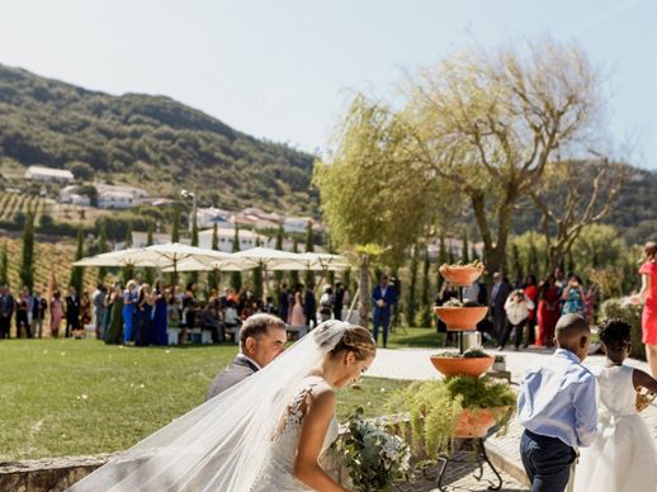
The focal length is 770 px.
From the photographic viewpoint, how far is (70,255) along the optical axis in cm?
7449

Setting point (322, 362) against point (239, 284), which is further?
point (239, 284)

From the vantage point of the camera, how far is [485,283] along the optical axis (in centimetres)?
2333

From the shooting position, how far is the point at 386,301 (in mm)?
20536

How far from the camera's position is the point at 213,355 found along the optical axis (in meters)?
17.2

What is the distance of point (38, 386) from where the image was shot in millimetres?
11504

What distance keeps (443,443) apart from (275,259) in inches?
679

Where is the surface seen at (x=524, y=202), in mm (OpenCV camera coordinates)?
(7849, -1752, 30574)

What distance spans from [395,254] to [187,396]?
1738cm

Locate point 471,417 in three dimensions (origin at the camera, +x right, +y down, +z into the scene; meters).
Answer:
(1.31, 1.58, 6.97)

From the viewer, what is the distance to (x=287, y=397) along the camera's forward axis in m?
3.62

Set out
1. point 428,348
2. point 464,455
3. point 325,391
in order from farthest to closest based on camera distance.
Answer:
1. point 428,348
2. point 464,455
3. point 325,391

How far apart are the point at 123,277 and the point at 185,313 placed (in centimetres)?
1632

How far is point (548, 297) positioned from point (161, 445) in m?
15.2

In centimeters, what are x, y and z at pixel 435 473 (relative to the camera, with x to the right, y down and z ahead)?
(113, 240, 800)

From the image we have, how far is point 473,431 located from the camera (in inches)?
278

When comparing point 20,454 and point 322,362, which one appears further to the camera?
point 20,454

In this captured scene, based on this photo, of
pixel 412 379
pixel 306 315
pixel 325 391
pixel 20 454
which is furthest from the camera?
pixel 306 315

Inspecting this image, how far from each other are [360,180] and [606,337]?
2134 centimetres

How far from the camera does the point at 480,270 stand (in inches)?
308

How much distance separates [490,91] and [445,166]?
2.86 m

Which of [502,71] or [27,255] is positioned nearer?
[502,71]

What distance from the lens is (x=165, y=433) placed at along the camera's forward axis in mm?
4365
